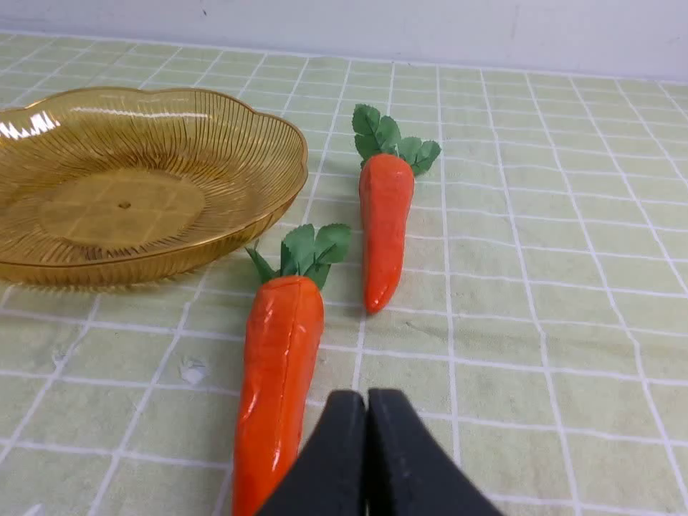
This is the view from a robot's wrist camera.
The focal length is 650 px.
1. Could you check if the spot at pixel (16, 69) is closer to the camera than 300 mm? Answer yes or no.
no
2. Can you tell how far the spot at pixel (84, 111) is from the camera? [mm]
around 511 mm
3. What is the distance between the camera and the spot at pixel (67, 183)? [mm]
around 472 mm
